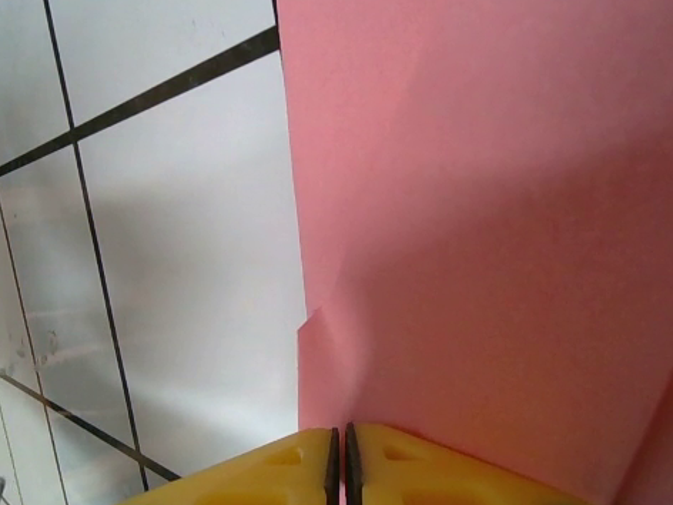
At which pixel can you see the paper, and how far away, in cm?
(519, 184), 6.5 cm

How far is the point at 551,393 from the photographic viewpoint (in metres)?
0.067

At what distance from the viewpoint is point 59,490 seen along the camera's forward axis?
259 millimetres

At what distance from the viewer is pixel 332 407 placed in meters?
0.098

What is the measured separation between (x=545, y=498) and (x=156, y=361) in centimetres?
11.3

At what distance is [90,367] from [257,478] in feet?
0.467

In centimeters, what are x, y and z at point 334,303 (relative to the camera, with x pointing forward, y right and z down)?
(9.3, 0.0, 0.8)

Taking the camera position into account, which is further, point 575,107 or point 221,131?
point 221,131

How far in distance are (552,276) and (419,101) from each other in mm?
28

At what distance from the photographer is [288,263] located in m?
0.101

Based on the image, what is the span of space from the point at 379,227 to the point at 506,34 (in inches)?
1.21

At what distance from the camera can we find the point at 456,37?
69 millimetres

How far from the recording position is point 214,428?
13.5 cm

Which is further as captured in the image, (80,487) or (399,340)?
(80,487)

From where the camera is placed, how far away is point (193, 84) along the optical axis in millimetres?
112

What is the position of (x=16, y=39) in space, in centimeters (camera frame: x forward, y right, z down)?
(18.2, -10.5, -7.0)

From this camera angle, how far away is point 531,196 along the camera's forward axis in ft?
0.211
